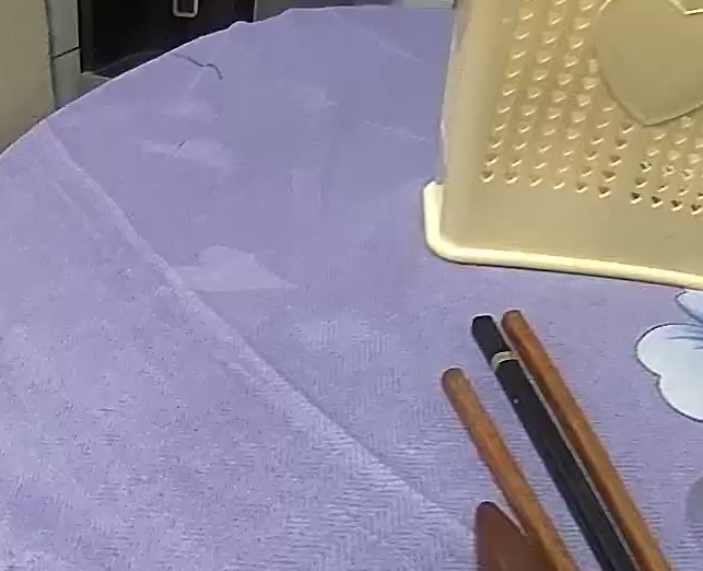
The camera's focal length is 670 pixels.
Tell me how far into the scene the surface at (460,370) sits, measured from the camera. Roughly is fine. 8 inches
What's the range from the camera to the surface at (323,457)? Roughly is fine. 7 inches
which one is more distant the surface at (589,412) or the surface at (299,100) the surface at (299,100)
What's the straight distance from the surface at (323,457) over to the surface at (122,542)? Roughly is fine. 2 inches
